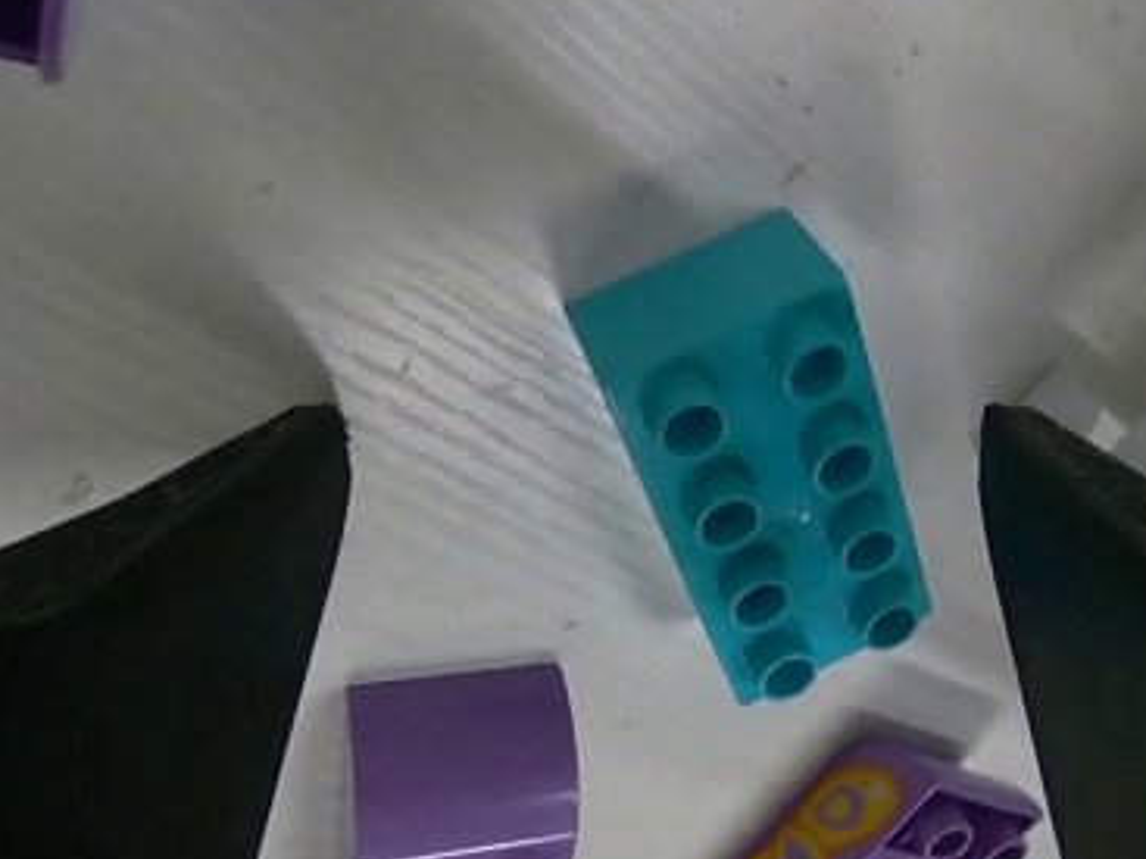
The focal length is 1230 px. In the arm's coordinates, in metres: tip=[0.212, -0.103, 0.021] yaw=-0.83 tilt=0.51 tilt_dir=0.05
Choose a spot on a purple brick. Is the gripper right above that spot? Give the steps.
Purple brick: at (466, 794)
Going straight down, the gripper lands at: (654, 431)
Error right in the picture ≈ -0.028 m
Error up in the picture ≈ -0.057 m
Picture right, in the arm's axes = (cos(yaw), sin(yaw)) = (cos(-0.83), sin(-0.83)) = (0.675, -0.738)
Picture up, in the arm's axes = (-sin(yaw), cos(yaw)) = (0.738, 0.675)
Move = error right × picture right + error up × picture up = -0.028 × (0.675, -0.738) + (-0.057) × (0.738, 0.675) = (-0.061, -0.018) m
Target = tip + move = (0.212, -0.103) + (-0.061, -0.018) = (0.151, -0.121) m
Length of the move = √((-0.061)² + (-0.018)²) = 0.064 m
Lined up (within 0.02 m)? 0.064 ≥ 0.02, so no
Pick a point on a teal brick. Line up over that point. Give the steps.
Teal brick: at (726, 351)
Going straight down, the gripper lands at: (654, 431)
Error right in the picture ≈ 0.008 m
Error up in the picture ≈ 0.013 m
Picture right, in the arm's axes = (cos(yaw), sin(yaw)) = (cos(-0.83), sin(-0.83)) = (0.675, -0.738)
Picture up, in the arm's axes = (-sin(yaw), cos(yaw)) = (0.738, 0.675)
Move = error right × picture right + error up × picture up = 0.008 × (0.675, -0.738) + 0.013 × (0.738, 0.675) = (0.015, 0.003) m
Target = tip + move = (0.212, -0.103) + (0.015, 0.003) = (0.227, -0.100) m
Length of the move = √(0.015² + 0.003²) = 0.015 m
Already lined up (within 0.02 m)? 0.015 < 0.02, so yes
